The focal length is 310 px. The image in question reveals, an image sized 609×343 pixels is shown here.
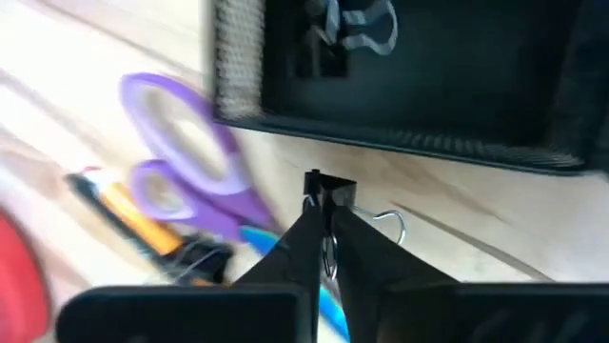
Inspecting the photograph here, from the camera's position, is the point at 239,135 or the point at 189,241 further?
the point at 189,241

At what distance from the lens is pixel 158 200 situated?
0.178 meters

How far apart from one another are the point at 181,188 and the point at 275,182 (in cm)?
4.9

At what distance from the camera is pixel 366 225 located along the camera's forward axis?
0.088 m

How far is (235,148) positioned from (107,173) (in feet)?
0.341

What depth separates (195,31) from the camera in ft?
0.463

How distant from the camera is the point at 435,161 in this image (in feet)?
0.368

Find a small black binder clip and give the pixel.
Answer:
[328,191]

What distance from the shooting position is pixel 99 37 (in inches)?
6.61

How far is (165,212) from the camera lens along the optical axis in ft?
0.544

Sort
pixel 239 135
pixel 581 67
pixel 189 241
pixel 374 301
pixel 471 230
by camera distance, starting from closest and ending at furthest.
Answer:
pixel 374 301
pixel 581 67
pixel 471 230
pixel 239 135
pixel 189 241

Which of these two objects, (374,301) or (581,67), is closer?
(374,301)

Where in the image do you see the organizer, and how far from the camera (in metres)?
[400,87], 0.110 metres

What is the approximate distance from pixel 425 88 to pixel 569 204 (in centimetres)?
5.9

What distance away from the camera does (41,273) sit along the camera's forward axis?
0.254 meters

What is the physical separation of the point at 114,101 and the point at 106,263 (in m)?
0.118

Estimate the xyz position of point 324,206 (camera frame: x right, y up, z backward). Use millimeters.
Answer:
(7, -13, -112)

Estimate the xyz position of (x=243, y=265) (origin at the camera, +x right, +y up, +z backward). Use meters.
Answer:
(-0.032, -0.050, -0.164)

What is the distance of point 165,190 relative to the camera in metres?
0.175
